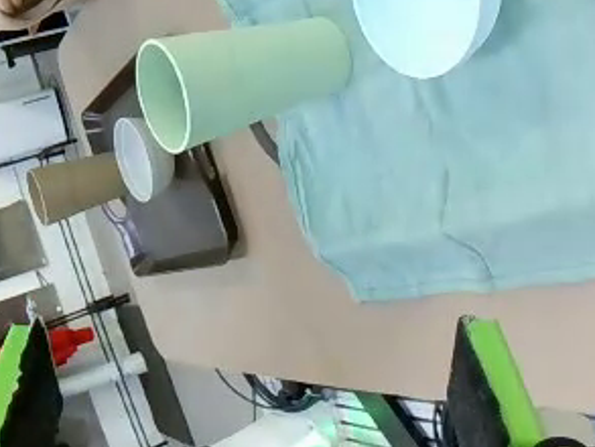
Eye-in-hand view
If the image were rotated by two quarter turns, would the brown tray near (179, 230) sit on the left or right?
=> Right
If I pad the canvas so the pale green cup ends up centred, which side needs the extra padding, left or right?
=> Left
